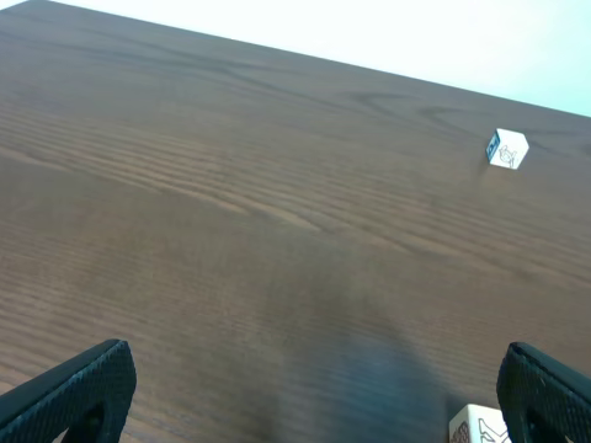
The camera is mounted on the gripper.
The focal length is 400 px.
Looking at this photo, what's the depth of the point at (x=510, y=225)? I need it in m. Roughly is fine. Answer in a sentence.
The point at (x=510, y=225) appears at a camera distance of 0.36 m.

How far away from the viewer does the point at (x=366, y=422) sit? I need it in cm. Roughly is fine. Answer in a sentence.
Measured from the camera, the point at (x=366, y=422) is 22 cm away.

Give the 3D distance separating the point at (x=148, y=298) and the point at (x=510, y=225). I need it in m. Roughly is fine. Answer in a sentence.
The real-world distance between the point at (x=148, y=298) and the point at (x=510, y=225) is approximately 0.31 m.

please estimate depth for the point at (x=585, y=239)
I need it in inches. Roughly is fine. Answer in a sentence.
Looking through the camera, the point at (x=585, y=239) is about 14 in away.

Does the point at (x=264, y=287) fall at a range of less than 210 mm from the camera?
No.

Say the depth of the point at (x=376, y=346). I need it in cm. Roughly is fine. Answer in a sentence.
The range from the camera to the point at (x=376, y=346) is 26 cm.

